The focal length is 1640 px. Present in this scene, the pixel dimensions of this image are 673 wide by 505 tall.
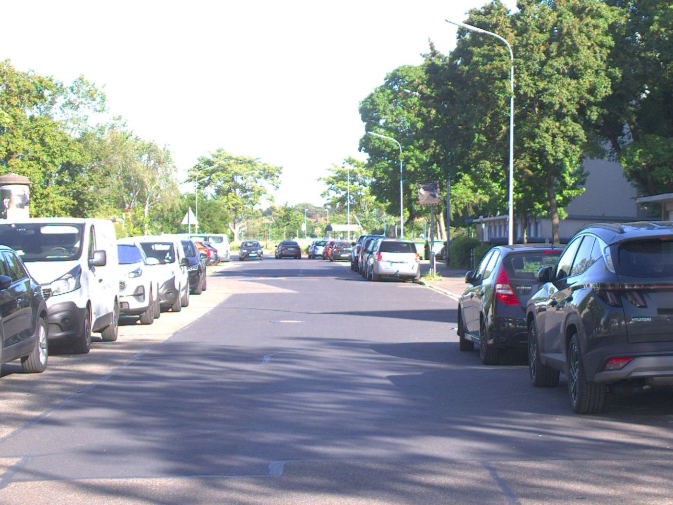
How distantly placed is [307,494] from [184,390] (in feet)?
24.5

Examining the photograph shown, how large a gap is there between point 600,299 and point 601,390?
821mm

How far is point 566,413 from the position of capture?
49.2 feet

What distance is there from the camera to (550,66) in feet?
187

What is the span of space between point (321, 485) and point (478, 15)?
1937 inches

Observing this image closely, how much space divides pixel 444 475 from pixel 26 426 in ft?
15.5

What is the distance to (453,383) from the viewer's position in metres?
18.2

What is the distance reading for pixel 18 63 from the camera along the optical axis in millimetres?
77683

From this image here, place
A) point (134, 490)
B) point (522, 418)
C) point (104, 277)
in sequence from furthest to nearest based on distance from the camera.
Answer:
1. point (104, 277)
2. point (522, 418)
3. point (134, 490)

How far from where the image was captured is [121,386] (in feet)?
59.7

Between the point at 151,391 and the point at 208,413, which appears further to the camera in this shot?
the point at 151,391

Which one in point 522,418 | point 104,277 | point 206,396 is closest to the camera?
point 522,418

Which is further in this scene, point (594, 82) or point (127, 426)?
point (594, 82)

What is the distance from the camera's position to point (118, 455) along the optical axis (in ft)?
39.8

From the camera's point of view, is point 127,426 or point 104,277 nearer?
point 127,426

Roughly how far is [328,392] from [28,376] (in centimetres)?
459

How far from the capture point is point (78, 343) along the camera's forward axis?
22.3 metres

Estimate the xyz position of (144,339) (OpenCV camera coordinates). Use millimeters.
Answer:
(-3242, 1457, 27713)

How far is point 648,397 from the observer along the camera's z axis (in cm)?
1425

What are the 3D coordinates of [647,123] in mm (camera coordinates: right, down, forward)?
(11184, -4607, 59201)

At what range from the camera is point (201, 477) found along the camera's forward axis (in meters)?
10.9

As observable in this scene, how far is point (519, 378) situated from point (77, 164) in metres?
63.0

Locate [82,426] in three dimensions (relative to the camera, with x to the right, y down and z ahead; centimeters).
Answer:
(-217, 147, 1402)
